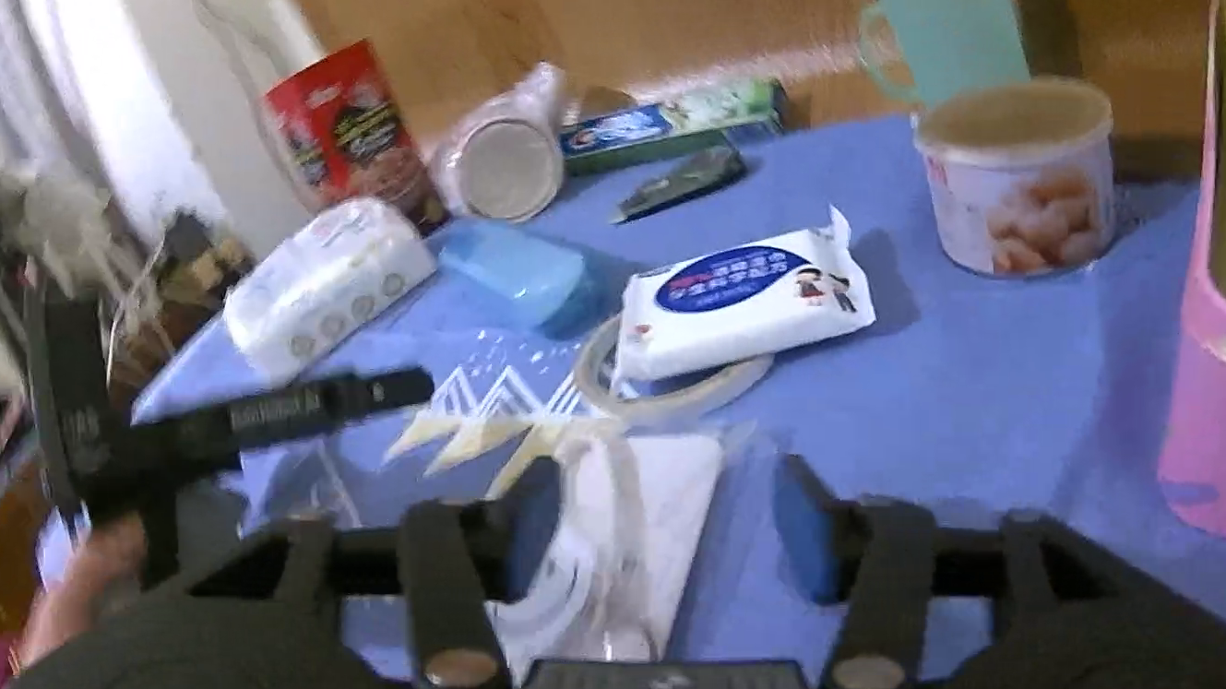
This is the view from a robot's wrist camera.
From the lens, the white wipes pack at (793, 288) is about 0.261 meters away.
